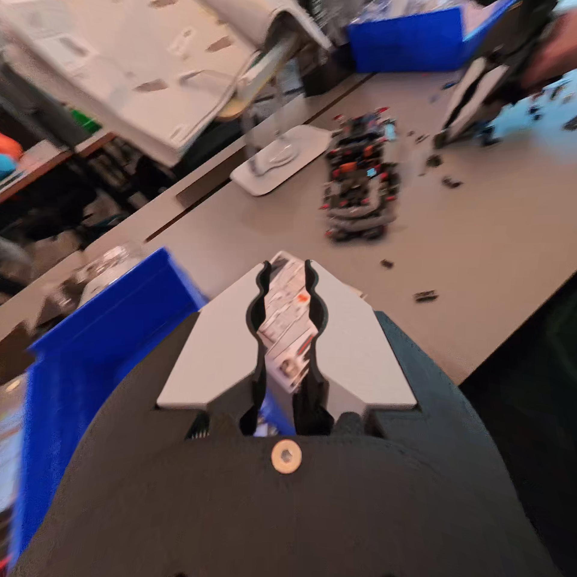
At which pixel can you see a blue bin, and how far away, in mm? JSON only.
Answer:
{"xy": [103, 343], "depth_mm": 354}

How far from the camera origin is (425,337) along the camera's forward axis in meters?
0.260

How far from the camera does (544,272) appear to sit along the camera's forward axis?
25.5 cm

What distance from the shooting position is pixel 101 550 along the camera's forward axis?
38 millimetres

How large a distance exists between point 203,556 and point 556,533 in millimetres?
363

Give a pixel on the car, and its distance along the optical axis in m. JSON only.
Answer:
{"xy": [359, 178], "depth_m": 0.371}

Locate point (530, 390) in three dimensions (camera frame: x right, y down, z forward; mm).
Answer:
(258, 109, 258)

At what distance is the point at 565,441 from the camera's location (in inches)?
9.14

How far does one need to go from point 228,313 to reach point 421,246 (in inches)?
12.13

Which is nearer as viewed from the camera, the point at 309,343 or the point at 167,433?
the point at 167,433

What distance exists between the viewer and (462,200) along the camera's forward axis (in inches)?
13.26

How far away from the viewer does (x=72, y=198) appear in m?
1.714

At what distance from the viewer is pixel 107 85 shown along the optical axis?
0.920ft

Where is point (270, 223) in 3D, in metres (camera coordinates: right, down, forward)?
(-0.033, -0.121, 0.449)

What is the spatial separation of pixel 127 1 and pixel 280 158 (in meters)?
0.307

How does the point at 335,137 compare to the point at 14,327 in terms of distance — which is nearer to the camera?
the point at 335,137

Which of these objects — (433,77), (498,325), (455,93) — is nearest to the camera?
(498,325)

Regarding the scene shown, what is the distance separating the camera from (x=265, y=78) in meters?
0.400

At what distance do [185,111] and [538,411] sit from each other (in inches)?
21.19

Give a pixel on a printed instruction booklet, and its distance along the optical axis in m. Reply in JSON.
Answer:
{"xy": [287, 315], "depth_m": 0.330}
